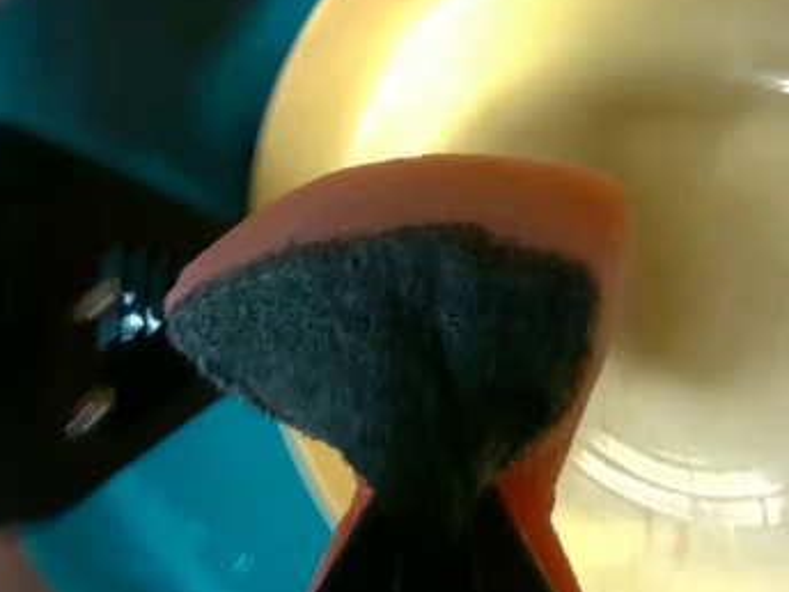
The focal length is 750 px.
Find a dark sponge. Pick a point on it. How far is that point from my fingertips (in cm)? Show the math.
Where the fingertips would meet: at (431, 520), depth ≈ 9.5 cm
Dark sponge: at (402, 338), depth ≈ 7.9 cm
Ahead = object depth - fingertip depth = 7.9 - 9.5 = -1.6 cm
Right of the fingertips ≈ -0.3 cm
Down from the fingertips ≈ -2.5 cm
Total distance = √(ahead² + right² + down²) = √((-1.6)² + (-0.3)² + (-2.5)²) = 3.0 cm
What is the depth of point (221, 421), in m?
0.233
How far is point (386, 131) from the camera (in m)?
0.158
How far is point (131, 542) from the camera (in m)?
0.280
